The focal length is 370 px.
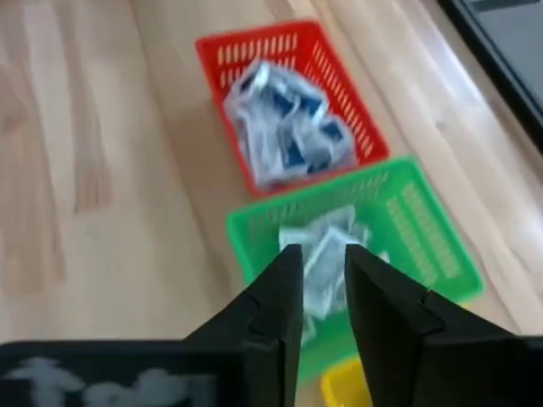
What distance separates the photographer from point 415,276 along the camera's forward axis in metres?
0.30

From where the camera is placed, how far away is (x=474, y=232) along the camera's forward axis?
0.32 m

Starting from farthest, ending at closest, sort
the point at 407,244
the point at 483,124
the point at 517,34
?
the point at 517,34, the point at 483,124, the point at 407,244

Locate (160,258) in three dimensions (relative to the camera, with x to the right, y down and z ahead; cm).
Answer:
(-8.6, 4.2, 29.2)

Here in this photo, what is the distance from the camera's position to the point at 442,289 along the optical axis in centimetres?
27.2

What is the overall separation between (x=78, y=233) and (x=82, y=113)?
0.11 m

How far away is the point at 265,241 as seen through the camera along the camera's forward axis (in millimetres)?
299

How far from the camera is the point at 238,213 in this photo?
0.25 m

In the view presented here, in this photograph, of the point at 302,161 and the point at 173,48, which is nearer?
the point at 302,161

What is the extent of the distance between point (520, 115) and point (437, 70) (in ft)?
0.33

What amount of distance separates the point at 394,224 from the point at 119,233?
8.86 inches

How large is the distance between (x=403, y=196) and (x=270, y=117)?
0.12m

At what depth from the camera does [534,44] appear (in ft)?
5.31

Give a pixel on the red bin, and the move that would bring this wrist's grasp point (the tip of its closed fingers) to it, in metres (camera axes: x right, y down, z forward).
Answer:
[277,118], offset (-0.013, -0.086, 0.184)

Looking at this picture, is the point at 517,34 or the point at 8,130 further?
the point at 517,34

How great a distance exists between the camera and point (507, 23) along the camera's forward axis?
1666 millimetres

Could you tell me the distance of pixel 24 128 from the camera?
325mm

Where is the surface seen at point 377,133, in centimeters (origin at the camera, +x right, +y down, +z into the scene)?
(8.4, -5.5, 28.7)
